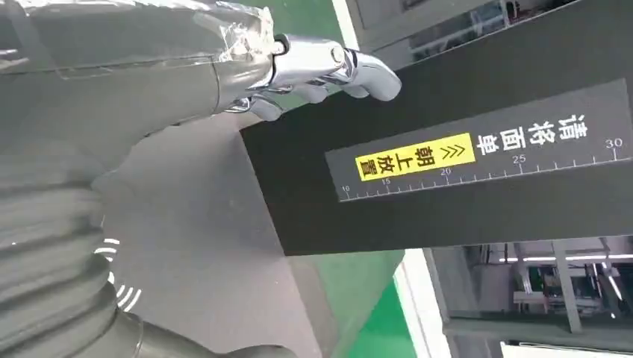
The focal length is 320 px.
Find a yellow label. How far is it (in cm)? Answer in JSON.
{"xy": [445, 152], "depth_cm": 24.0}
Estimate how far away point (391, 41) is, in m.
2.345
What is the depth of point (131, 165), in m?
0.238
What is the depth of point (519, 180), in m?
0.221
